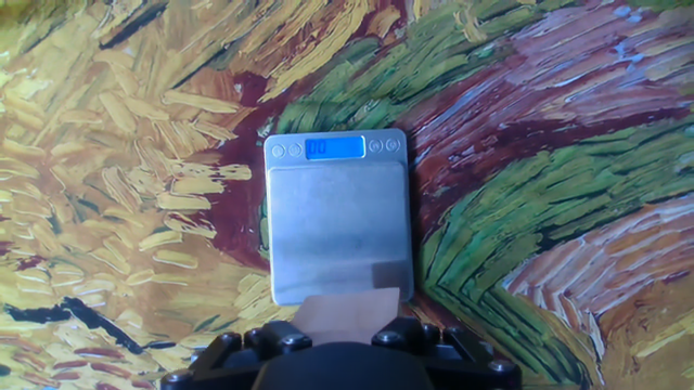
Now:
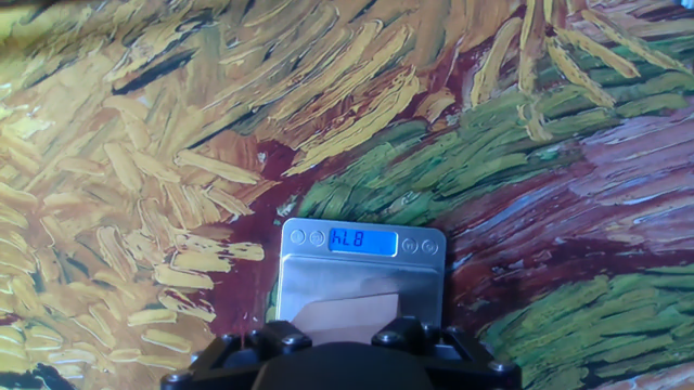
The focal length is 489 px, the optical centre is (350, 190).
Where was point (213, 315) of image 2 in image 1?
[214, 232]
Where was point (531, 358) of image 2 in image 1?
[492, 230]
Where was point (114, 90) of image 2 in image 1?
[101, 45]
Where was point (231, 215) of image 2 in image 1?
[218, 141]
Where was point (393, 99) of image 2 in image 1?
[346, 21]
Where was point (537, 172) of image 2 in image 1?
[477, 69]
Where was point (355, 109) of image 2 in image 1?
[314, 35]
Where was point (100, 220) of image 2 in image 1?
[103, 162]
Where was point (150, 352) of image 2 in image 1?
[162, 271]
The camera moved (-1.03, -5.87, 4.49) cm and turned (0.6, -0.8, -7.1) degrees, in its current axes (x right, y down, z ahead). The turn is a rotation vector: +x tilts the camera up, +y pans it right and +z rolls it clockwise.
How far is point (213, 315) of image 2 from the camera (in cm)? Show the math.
Match in image 1: (214, 232)
Lens distortion: small
Without the rotation = (214, 232) rotated by (-0.6, 0.8, 7.1) degrees = (217, 220)
Disparity in y = 220 - 315 = -95 px
Pixels from centre = 220 - 190 = 30 px
Depth = (focal length * move down - pixels from centre * move ahead) / disparity = (489 * (-5.87) - 30 * 4.49) / (-95) = (-2870.43 - 134.7) / (-95) = -3005.13 / (-95) = 31.6 cm
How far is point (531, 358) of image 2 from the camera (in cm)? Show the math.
Match in image 1: (492, 230)
Lens distortion: small
Without the rotation = (492, 230) rotated by (-0.6, 0.8, 7.1) degrees = (493, 253)
Disparity in y = 253 - 358 = -105 px
Pixels from centre = 253 - 190 = 63 px
Depth = (focal length * move down - pixels from centre * move ahead) / disparity = (489 * (-5.87) - 63 * 4.49) / (-105) = (-2870.43 - 282.87) / (-105) = -3153.3 / (-105) = 30.0 cm
